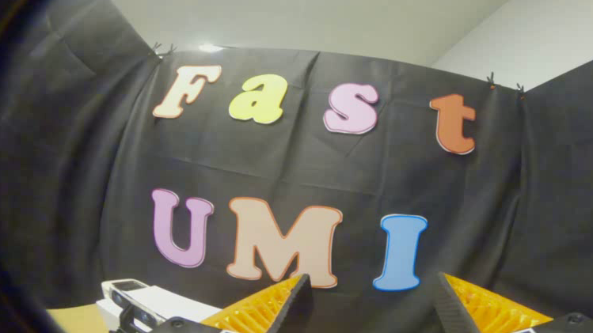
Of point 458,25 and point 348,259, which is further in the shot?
point 458,25

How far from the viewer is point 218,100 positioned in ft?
3.012

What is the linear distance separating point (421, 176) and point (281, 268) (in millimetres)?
569

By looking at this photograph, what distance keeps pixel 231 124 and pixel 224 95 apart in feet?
0.485

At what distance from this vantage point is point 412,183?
2.463 feet

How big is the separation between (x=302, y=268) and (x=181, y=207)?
0.478m

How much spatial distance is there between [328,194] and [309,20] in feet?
6.699

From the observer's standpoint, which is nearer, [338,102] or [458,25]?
[338,102]

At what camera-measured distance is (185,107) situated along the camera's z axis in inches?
36.35

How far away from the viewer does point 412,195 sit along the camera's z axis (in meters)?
0.744

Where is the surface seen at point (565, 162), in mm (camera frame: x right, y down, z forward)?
(832, -19, 456)

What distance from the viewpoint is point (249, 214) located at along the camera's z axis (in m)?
0.792

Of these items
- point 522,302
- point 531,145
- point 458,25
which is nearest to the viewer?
point 522,302

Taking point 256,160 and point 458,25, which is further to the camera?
point 458,25

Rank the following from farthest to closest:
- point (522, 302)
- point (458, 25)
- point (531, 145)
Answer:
point (458, 25), point (531, 145), point (522, 302)

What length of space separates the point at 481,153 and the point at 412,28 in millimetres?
1741

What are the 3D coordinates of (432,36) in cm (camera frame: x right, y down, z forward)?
(113.1, -138.2, 177.9)

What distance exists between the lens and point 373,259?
0.716m

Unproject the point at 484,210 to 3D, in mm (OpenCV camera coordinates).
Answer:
(626, 178, 670)

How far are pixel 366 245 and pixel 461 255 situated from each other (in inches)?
13.10

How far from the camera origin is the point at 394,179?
2.495ft

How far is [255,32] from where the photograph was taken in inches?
88.25

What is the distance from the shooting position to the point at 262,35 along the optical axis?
2276 millimetres
